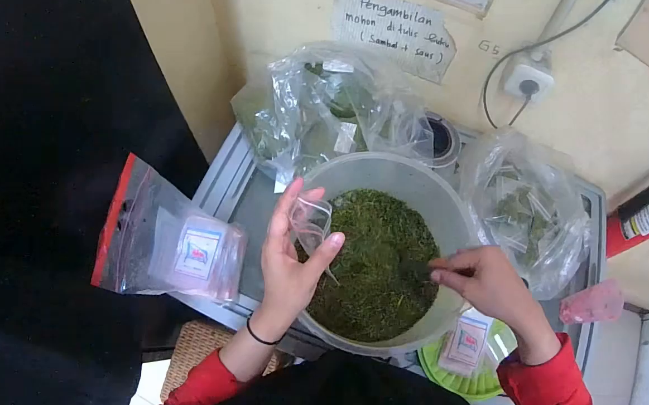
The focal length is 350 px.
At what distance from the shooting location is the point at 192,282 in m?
0.50

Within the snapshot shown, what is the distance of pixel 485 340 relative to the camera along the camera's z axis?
527 millimetres

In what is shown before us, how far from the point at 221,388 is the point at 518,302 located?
311 mm

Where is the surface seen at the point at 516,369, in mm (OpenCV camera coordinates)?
(212, 190, 307)

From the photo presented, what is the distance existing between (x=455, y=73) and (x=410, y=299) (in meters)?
0.43

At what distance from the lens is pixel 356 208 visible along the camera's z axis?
0.51 metres

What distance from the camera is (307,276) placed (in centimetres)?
30.1

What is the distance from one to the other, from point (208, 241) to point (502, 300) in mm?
428

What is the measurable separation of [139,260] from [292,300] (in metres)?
0.27

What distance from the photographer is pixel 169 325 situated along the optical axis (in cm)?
78.2

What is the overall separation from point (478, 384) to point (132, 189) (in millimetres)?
650

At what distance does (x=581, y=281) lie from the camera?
24.49 inches

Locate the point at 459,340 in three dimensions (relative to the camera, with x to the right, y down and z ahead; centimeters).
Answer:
(22.8, 23.9, 52.3)

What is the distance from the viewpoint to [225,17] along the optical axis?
69.6 centimetres

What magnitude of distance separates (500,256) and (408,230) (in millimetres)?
200

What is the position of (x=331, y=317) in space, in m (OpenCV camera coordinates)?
(0.009, 0.156, 0.450)

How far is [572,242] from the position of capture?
443 mm

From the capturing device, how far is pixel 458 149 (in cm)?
56.1
